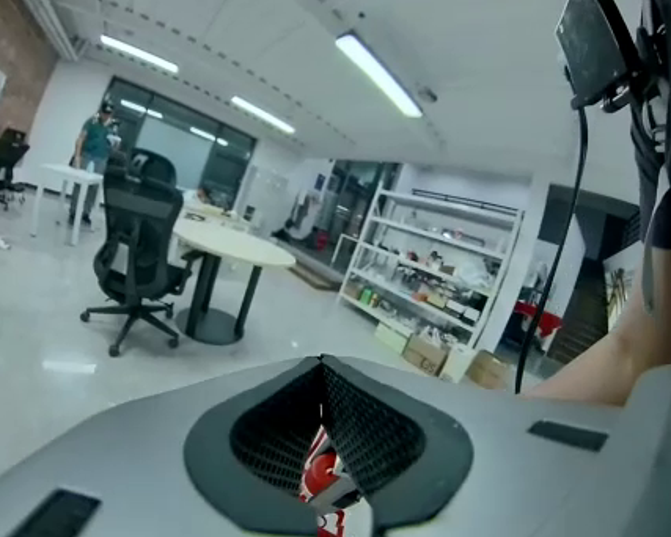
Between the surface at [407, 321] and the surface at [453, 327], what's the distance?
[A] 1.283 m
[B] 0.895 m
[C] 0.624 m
C
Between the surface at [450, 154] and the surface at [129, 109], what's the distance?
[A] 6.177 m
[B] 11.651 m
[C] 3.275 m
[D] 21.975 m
A
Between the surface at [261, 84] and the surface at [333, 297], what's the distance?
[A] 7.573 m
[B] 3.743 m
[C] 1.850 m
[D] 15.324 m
B
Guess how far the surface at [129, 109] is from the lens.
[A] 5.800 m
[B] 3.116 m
B
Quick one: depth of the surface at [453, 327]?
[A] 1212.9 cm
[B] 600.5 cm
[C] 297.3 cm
C
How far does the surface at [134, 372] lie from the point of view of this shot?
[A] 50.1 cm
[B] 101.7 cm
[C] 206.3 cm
B
